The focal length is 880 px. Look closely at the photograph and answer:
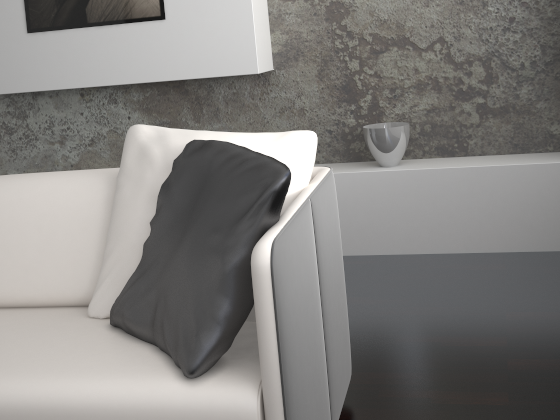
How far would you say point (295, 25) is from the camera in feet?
14.0

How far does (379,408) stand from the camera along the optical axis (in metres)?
2.56

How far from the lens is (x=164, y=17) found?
13.5ft

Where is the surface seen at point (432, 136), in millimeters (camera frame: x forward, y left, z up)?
(4232, -729, 352)

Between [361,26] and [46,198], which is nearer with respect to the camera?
[46,198]

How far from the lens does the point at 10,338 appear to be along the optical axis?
2208 mm

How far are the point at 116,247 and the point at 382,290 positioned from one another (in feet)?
5.04

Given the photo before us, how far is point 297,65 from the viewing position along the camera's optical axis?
4.31 m

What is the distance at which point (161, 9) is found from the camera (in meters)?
4.12

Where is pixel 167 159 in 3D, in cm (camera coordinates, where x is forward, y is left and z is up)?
(232, 30, 13)

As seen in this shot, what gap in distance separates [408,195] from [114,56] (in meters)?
1.56

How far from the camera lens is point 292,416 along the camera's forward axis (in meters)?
1.81

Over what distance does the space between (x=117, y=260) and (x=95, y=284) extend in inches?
5.4

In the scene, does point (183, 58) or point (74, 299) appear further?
point (183, 58)

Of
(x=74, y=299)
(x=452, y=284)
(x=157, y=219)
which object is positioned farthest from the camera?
(x=452, y=284)

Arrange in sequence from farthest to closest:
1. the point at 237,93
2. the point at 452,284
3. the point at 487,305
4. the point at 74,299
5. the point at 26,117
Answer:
the point at 26,117
the point at 237,93
the point at 452,284
the point at 487,305
the point at 74,299

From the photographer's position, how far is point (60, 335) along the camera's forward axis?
2.20 metres

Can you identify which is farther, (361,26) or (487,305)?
(361,26)

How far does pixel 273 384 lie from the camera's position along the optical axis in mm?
1765

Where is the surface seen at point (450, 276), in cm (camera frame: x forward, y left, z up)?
(371, -69, -26)

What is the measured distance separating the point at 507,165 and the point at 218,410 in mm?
2451

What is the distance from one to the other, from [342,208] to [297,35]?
2.89 ft

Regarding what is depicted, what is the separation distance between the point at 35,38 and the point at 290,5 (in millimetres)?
1292
